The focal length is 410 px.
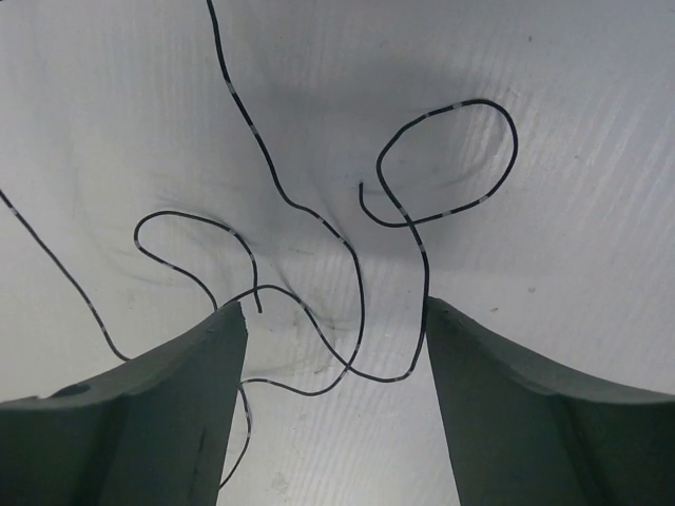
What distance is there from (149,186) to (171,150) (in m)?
0.02

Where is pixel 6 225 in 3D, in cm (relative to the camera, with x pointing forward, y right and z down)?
(17.9, -14.6, -1.5)

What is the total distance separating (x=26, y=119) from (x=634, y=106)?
21.8 centimetres

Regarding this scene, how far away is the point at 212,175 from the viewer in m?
0.16

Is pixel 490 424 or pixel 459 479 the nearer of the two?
pixel 490 424

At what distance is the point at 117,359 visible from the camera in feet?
0.68

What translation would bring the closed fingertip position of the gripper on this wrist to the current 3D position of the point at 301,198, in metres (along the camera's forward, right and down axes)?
(0.010, -0.013, -0.041)

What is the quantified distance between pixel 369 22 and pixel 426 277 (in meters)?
0.10

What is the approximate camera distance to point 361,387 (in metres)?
0.20

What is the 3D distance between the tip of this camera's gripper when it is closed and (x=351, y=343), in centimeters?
4.4

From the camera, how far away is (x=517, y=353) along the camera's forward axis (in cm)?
9.2

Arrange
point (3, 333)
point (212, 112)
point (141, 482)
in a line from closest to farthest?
point (141, 482) → point (212, 112) → point (3, 333)

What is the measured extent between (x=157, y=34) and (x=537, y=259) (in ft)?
0.53

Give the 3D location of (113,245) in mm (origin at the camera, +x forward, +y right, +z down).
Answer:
(178, -98, -6)

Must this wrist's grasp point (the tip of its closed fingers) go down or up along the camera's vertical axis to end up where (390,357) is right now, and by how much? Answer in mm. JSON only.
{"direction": "down", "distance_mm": 28}

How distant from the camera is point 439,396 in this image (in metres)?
0.13

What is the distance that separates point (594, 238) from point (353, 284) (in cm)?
9.4

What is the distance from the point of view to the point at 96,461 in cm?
5.8

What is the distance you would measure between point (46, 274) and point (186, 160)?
0.310 feet

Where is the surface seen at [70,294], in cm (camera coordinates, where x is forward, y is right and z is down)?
(19.3, -12.7, 1.7)

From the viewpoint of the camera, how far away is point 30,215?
176mm

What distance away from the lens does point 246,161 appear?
0.509 feet

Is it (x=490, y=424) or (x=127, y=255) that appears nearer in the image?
(x=490, y=424)

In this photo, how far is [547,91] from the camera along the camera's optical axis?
0.438 feet

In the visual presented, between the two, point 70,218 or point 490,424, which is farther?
point 70,218

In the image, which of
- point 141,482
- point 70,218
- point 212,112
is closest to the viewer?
point 141,482

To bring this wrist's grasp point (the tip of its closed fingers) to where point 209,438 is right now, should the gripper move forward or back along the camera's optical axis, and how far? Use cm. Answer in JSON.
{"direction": "back", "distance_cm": 4.4}
